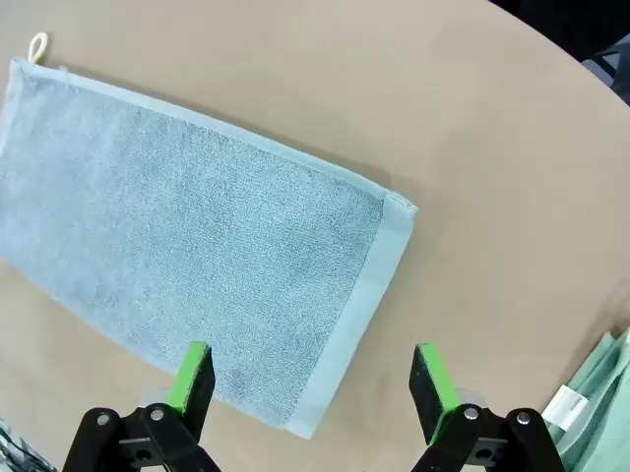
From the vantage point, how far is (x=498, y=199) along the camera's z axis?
196 mm

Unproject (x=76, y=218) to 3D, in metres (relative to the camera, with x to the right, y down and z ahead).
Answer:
(-0.182, -0.019, 0.227)

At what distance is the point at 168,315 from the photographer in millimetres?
230

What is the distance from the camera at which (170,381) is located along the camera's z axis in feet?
0.790

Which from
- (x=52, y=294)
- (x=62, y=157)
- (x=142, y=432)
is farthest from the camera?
(x=52, y=294)

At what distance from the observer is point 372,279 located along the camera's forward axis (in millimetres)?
211

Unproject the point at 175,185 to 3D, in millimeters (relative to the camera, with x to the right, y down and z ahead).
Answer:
(-90, -37, 214)

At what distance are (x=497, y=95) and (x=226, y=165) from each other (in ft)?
0.564

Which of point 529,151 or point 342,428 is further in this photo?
point 342,428

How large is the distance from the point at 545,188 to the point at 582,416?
0.175 meters

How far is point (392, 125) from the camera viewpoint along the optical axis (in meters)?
0.196

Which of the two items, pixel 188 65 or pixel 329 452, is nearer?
pixel 188 65

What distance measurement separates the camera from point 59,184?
0.224 meters

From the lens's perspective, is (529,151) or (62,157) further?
(62,157)

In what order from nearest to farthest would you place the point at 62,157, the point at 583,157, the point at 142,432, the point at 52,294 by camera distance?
1. the point at 142,432
2. the point at 583,157
3. the point at 62,157
4. the point at 52,294

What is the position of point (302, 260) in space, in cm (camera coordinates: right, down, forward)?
(-0.9, 1.0, 21.4)

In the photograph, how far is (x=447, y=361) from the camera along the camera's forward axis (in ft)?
0.709

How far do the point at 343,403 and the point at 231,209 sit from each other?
14.9 cm

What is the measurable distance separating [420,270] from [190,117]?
6.75 inches

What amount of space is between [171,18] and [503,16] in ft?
0.727

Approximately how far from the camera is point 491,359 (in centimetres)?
21.3

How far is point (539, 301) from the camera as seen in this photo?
20.3 centimetres

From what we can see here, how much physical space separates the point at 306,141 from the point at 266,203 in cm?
4.4
